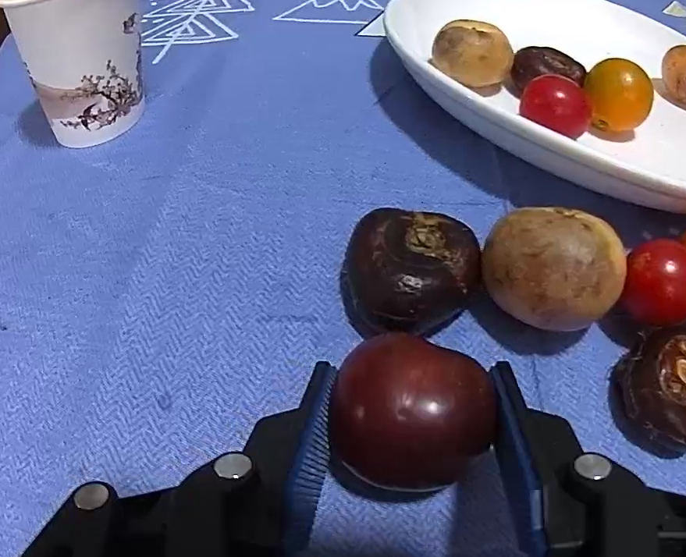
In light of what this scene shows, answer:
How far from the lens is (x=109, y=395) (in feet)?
0.423

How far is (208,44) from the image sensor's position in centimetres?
27.3

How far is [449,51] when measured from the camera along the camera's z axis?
8.10 inches

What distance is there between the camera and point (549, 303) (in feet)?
0.398

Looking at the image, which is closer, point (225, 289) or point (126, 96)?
point (225, 289)

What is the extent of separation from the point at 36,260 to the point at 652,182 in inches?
9.07

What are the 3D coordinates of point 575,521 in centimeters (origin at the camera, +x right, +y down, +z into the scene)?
(3.6, 4.0, 6.4)

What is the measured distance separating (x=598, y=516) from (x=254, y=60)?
272mm

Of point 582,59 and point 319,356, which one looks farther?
point 582,59

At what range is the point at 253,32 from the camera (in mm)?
283

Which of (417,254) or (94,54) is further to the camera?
(94,54)

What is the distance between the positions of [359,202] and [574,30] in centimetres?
24.7

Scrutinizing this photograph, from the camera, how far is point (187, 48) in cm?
27.2

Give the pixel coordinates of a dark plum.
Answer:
[412, 406]

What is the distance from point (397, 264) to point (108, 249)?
10.7 centimetres

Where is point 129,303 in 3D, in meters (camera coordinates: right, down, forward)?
(-0.072, 0.009, 0.150)

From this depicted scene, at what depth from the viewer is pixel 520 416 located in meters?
0.091

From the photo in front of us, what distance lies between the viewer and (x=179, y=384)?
134mm
